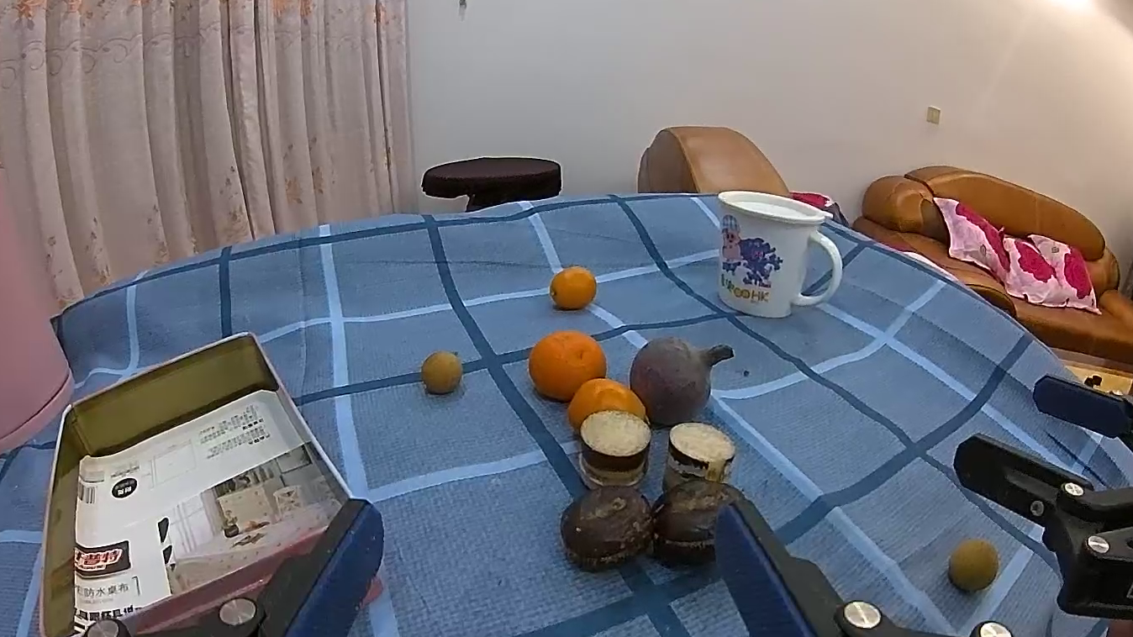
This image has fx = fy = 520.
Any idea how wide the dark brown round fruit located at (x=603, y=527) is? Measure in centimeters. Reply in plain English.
My estimate is 3.7cm.
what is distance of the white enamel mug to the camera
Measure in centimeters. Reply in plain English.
Estimated at 38.8cm.
